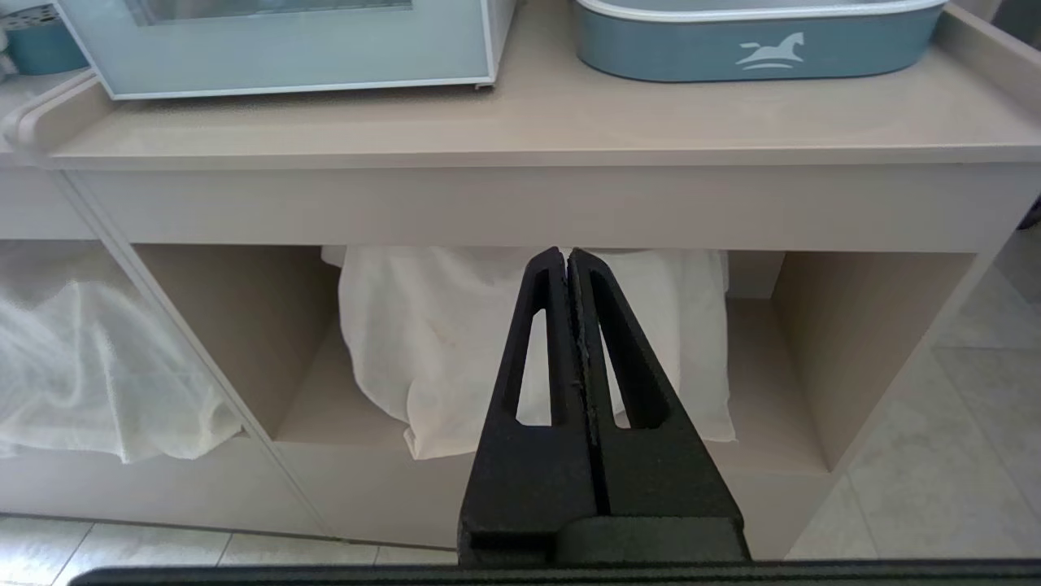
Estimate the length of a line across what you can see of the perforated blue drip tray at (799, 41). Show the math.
Real size ~ 31.8 cm
Opposite edges: (577, 41), (929, 41)
Size in the image = 929 - 577 = 352 px
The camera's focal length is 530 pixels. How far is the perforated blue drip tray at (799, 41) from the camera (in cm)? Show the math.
Distance = focal length * real size / size in the image = 530 * 31.8 / 352 = 47.9 cm
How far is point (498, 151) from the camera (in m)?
0.419
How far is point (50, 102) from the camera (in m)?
0.480
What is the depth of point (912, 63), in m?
0.491
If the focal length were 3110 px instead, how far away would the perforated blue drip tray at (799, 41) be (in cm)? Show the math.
Distance = focal length * real size / size in the image = 3110 * 31.8 / 352 = 281.0 cm
